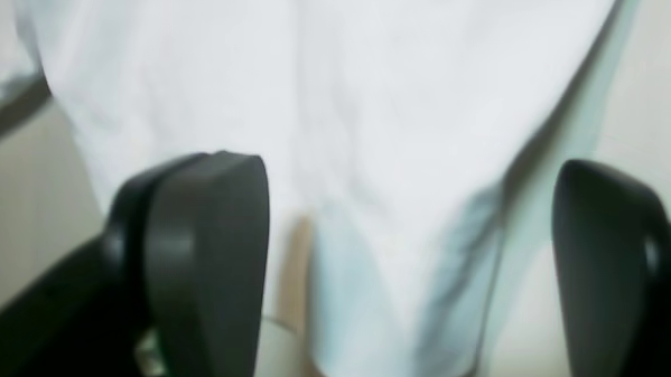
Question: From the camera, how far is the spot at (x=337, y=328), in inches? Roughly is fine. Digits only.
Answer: 6

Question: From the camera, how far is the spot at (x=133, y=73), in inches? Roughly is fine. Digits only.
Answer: 8

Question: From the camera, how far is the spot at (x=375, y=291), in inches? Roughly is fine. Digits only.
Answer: 5

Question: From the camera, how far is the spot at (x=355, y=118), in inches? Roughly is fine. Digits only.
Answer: 6

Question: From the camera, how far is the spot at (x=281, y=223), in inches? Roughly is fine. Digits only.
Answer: 6

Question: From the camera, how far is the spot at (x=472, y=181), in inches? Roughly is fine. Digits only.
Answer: 5

